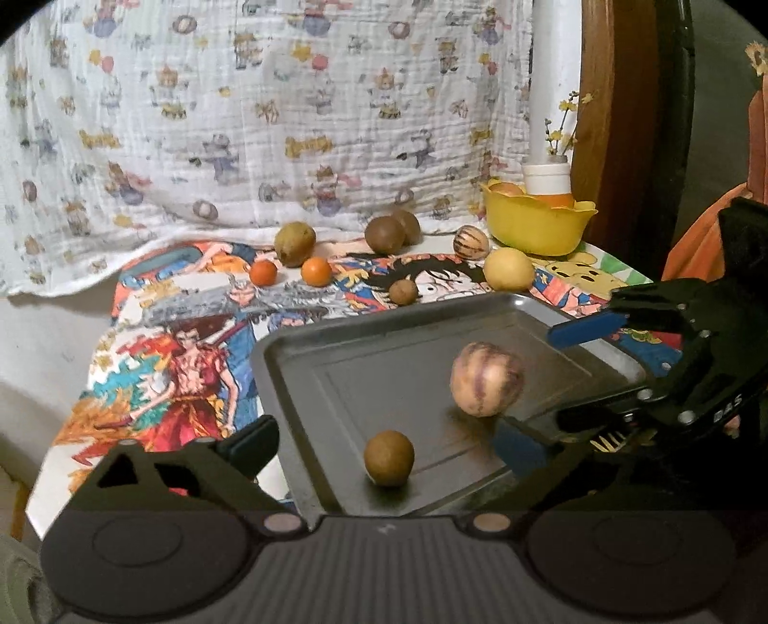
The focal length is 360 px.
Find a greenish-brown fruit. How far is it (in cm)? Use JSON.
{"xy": [294, 242], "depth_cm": 42.6}
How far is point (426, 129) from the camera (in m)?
0.507
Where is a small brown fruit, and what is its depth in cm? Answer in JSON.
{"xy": [389, 458], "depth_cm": 17.3}
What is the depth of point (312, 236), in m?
0.445
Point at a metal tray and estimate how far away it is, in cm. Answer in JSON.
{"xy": [364, 364], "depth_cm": 28.2}
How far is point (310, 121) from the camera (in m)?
0.429
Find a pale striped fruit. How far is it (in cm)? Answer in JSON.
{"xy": [485, 378], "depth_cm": 20.2}
